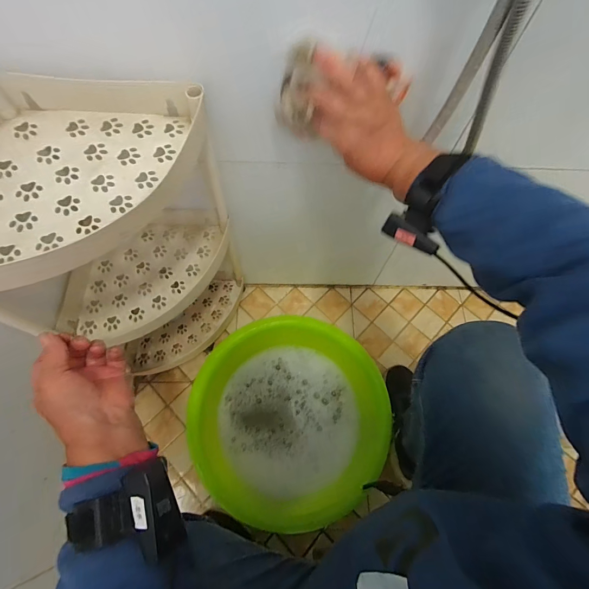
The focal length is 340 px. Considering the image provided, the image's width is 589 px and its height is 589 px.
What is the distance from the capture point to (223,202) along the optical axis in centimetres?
56.5

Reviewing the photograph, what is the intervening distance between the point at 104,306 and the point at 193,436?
11.08 inches

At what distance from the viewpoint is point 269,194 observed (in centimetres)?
74.0

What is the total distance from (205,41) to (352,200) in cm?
39.6

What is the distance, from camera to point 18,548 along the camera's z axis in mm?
424

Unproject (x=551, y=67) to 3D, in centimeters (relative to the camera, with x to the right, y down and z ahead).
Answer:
(57.9, -51.1, 75.9)

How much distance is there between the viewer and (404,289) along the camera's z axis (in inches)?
35.80

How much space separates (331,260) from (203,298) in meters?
0.331

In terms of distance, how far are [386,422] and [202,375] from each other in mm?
368

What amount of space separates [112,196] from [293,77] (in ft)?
0.779

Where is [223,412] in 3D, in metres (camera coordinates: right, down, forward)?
(-0.154, 0.255, 0.730)

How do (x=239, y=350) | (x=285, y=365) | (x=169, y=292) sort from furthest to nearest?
1. (x=285, y=365)
2. (x=239, y=350)
3. (x=169, y=292)

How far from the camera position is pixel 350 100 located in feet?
1.194

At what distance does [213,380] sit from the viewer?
0.661 metres

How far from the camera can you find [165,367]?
30.43 inches

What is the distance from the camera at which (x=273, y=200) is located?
2.460ft

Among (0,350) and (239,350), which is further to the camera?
(239,350)

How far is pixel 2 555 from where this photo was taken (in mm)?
403

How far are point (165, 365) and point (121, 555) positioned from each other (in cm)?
53.7

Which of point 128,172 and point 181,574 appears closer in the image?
point 181,574

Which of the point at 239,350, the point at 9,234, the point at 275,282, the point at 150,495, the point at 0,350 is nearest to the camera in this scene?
the point at 150,495

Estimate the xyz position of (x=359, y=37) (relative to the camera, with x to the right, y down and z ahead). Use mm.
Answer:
(75, -293, 385)

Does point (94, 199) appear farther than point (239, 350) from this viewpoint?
No
